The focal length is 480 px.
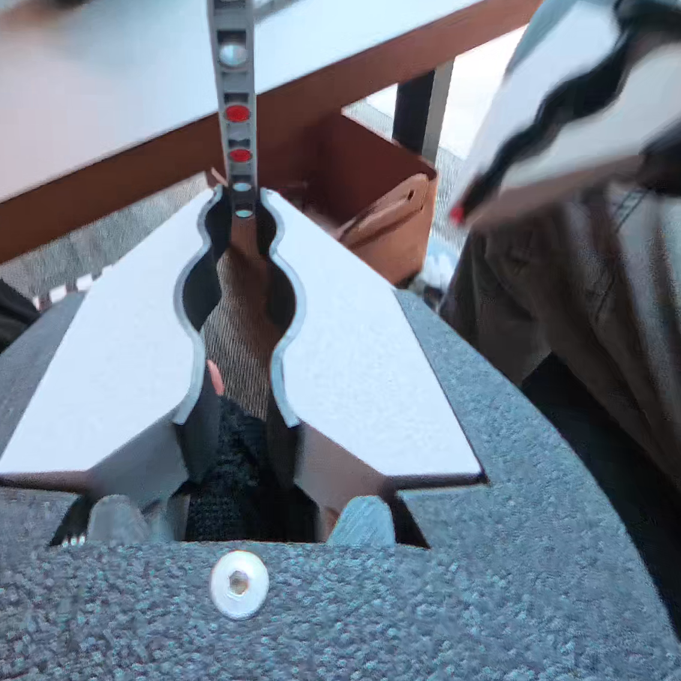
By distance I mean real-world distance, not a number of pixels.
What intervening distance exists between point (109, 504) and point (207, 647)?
0.067 ft

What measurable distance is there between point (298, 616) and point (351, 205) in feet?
3.69

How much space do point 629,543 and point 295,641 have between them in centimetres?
4.2

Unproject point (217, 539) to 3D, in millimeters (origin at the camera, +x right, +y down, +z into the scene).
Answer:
(-69, 102, 273)

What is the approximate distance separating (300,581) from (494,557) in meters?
0.02

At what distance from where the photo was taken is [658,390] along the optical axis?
33.3 centimetres

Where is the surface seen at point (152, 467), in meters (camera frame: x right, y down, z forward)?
(-0.027, 0.017, 0.068)

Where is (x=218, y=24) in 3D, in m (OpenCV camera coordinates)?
(-0.020, -0.053, 0.071)

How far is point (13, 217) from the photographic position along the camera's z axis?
18.1 centimetres

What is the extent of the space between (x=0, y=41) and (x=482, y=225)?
320 mm

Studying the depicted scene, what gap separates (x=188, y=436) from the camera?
71 millimetres

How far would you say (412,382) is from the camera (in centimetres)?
8.4

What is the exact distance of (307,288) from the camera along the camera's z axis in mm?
98

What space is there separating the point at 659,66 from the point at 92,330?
21.4cm

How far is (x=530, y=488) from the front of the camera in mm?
73

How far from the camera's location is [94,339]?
80 mm

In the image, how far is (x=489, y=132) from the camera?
202 mm

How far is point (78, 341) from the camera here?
7.9 cm
